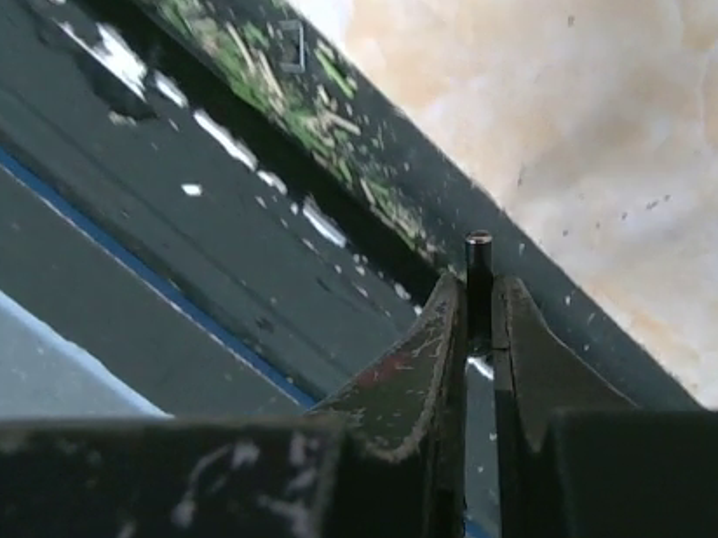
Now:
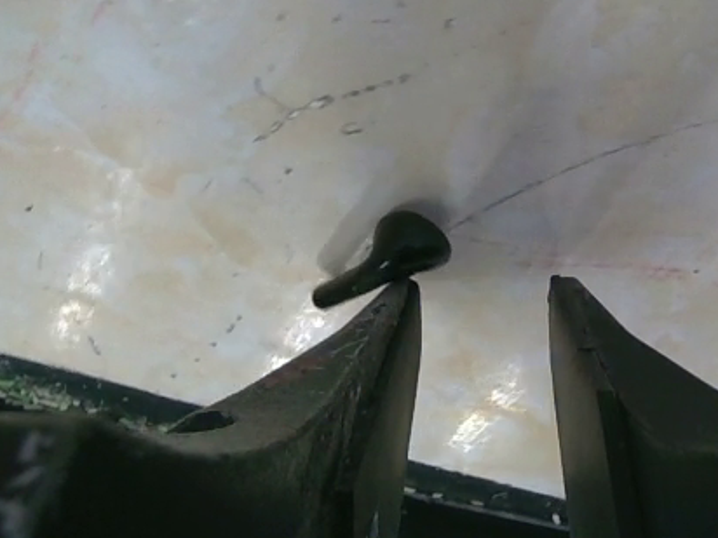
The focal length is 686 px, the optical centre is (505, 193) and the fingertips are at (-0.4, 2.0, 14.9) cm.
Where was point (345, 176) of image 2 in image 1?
out of view
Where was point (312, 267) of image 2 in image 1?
out of view
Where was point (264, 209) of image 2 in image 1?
out of view
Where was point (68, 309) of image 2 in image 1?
[529, 132]
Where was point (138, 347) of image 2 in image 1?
[558, 192]
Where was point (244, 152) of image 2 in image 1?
out of view
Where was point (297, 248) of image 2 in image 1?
out of view
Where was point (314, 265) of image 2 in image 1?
out of view
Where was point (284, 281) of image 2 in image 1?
out of view
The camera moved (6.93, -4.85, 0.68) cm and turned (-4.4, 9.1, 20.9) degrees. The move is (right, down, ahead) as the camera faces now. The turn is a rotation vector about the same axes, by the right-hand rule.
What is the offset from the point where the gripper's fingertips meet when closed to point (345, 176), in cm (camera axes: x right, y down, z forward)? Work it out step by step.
In image 1: out of view, so can't triangulate
Depth ~ 13.6 cm
Right of the camera = (x - centre x) * depth / focal length = (345 - 505) * 13.6 / 686 = -3.2 cm
Down from the camera = (y - centre y) * depth / focal length = (176 - 193) * 13.6 / 686 = -0.3 cm
From the fingertips = (right, down, depth) - fingertips = (-3.2, -0.3, 13.6) - (-0.4, 2.0, 14.9) = (-2.8, -2.3, -1.3) cm
Between the fingers? no
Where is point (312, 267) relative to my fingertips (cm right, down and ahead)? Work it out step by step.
In image 1: out of view, so can't triangulate
Depth ~ 14.9 cm
Right of the camera = (x - centre x) * depth / focal length = (312 - 505) * 14.9 / 686 = -4.2 cm
Down from the camera = (y - centre y) * depth / focal length = (267 - 193) * 14.9 / 686 = 1.6 cm
From the fingertips = (right, down, depth) - fingertips = (-4.2, 1.6, 14.9) - (-0.4, 2.0, 14.9) = (-3.8, -0.4, 0.0) cm
Between the fingers? maybe
